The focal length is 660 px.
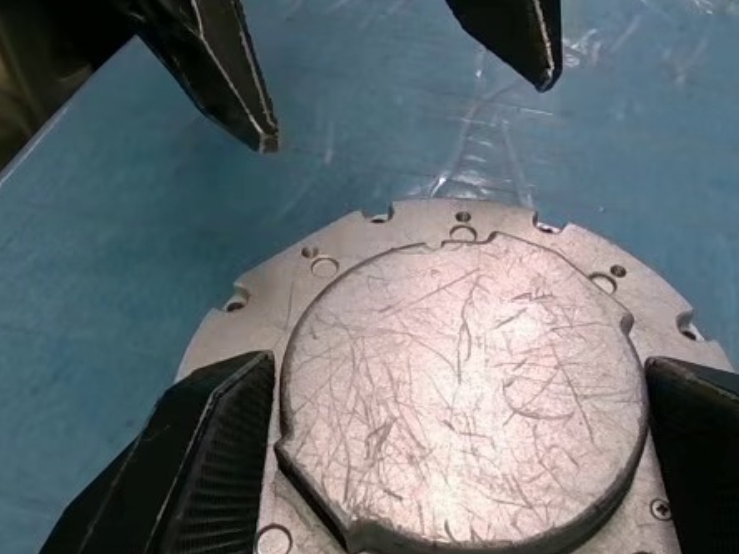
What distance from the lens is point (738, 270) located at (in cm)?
18.1

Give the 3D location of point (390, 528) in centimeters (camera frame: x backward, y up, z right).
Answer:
(-8.0, -3.2, 0.3)

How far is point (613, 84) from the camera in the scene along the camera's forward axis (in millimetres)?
238

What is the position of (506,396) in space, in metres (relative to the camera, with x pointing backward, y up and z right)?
(-0.094, -0.017, 0.020)

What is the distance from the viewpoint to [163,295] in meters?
0.171

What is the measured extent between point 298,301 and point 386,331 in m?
0.018

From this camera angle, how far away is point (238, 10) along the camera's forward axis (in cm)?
10.4

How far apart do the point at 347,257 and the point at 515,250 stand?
0.030 m

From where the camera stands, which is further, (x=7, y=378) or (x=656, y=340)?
(x=7, y=378)

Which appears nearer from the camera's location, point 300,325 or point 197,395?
point 197,395

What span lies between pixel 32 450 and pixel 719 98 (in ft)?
0.802

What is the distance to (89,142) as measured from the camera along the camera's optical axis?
21.1 cm

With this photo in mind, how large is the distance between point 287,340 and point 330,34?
7.13 inches

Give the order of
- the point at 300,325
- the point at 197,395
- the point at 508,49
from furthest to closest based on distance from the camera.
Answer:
the point at 508,49
the point at 300,325
the point at 197,395

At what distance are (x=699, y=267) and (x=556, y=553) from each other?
0.418 feet

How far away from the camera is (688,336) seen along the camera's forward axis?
0.358 feet

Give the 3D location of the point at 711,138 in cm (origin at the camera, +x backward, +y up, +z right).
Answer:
(-22.0, 4.7, 11.6)

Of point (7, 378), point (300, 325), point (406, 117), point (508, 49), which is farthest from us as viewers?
point (406, 117)

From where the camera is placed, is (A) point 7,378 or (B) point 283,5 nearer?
(A) point 7,378

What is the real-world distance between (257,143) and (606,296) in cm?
6.3

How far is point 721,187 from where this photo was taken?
0.669ft

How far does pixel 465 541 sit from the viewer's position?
7.9 cm

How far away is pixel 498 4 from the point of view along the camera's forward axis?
0.129 metres
